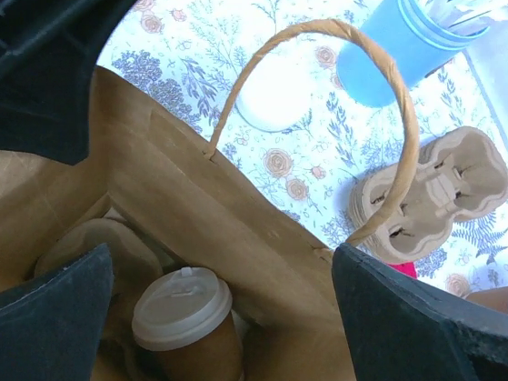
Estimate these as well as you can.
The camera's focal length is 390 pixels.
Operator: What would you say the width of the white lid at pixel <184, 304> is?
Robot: 0.082 metres.
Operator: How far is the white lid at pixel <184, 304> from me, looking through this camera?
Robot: 0.318 metres.
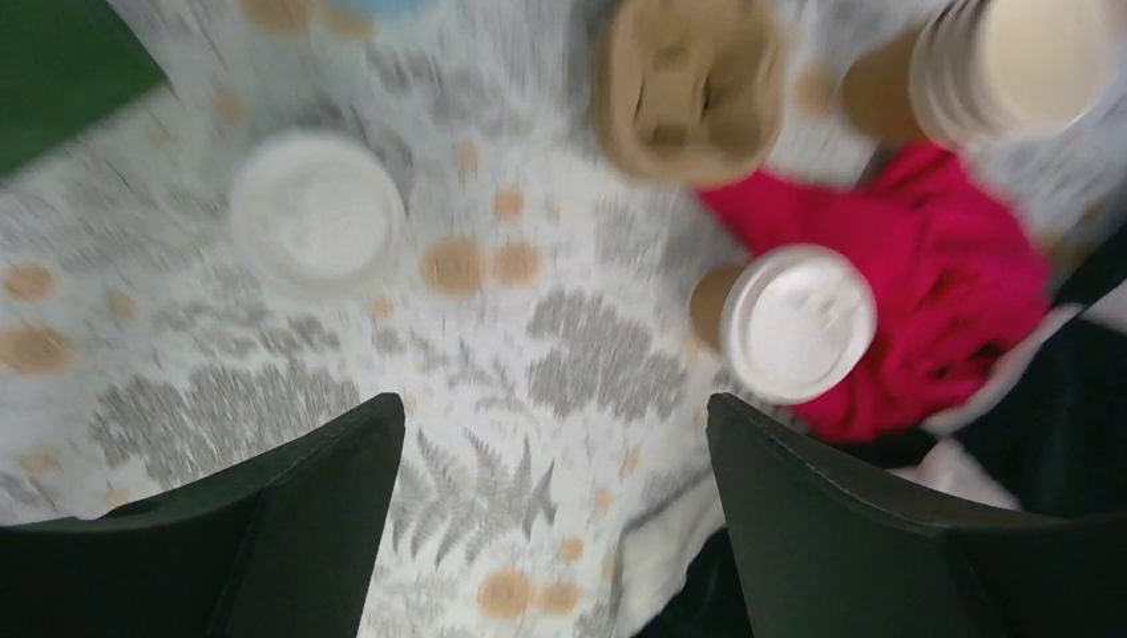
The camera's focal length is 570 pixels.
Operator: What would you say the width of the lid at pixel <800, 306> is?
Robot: 0.089 metres.
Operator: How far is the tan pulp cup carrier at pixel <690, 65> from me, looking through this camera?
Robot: 0.351 metres.
